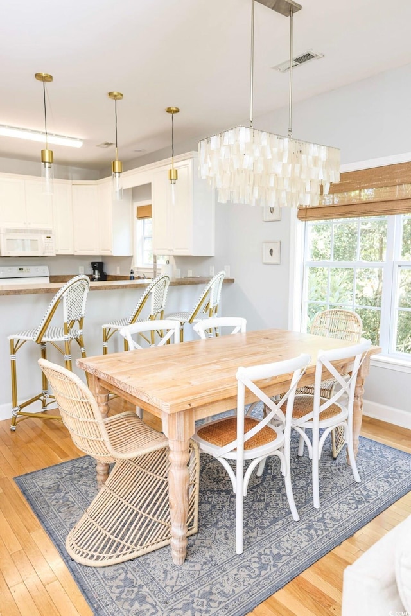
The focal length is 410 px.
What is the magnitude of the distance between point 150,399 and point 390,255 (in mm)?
2492

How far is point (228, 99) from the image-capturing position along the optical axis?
12.1ft

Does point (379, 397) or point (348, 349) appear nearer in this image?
point (348, 349)

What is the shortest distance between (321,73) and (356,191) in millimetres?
949

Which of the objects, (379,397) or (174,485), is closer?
(174,485)

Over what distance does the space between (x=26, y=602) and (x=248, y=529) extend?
1017 mm

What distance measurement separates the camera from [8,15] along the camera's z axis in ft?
7.72

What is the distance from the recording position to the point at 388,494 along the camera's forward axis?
2328 millimetres

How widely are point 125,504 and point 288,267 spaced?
271 centimetres

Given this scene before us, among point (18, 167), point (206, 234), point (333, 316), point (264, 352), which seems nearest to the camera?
point (264, 352)

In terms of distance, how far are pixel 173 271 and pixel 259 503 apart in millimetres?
3116

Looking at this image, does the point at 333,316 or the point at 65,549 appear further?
the point at 333,316

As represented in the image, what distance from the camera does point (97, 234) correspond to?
245 inches

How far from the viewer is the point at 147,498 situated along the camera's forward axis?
218 cm

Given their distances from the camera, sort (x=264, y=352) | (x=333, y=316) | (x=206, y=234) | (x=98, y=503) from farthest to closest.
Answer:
(x=206, y=234), (x=333, y=316), (x=264, y=352), (x=98, y=503)

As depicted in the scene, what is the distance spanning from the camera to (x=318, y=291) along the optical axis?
3922 millimetres

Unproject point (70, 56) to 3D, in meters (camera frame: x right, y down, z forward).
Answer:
(-0.94, -1.75, 2.85)

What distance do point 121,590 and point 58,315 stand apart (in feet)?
7.97

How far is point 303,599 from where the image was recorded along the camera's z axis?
5.33 ft

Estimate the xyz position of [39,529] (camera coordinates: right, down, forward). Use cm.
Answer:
(-83, 111, 204)

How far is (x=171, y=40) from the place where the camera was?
8.66ft

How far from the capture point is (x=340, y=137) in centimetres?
349

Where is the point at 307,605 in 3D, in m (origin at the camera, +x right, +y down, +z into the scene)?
(0.40, 1.16, 1.60)
